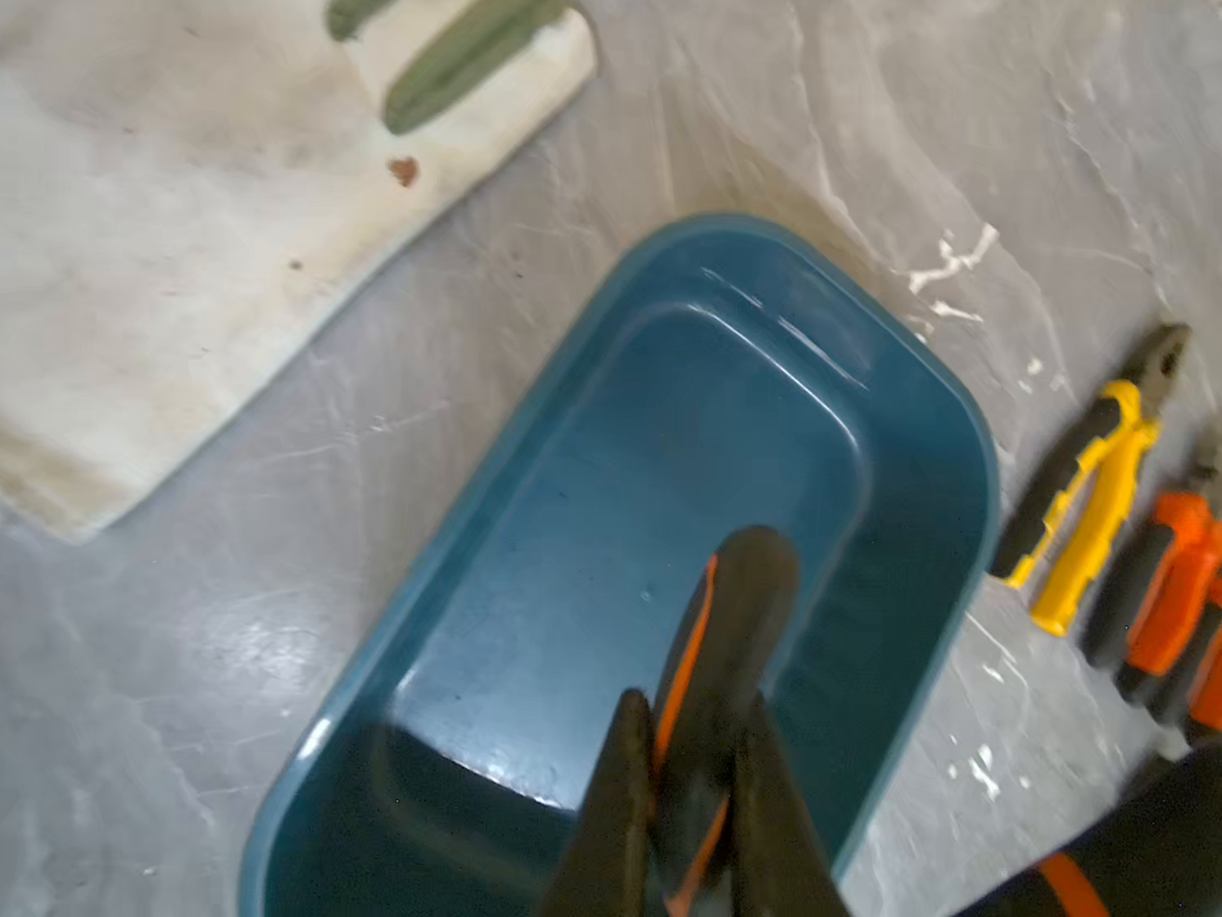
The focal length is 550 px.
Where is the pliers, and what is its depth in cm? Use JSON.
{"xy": [1107, 443], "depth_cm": 28.3}
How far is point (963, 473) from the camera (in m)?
0.21
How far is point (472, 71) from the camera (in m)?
0.20
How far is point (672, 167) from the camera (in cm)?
23.2
